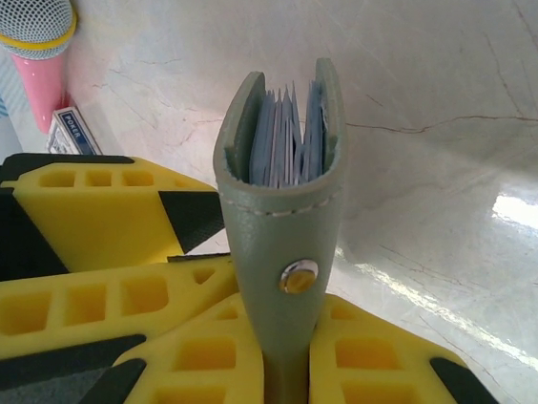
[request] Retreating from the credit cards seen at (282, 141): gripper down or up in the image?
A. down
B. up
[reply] A.
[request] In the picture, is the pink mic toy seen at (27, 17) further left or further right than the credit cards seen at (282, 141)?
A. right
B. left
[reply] B.
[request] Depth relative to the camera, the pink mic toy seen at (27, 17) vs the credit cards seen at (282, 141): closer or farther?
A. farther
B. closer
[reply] A.
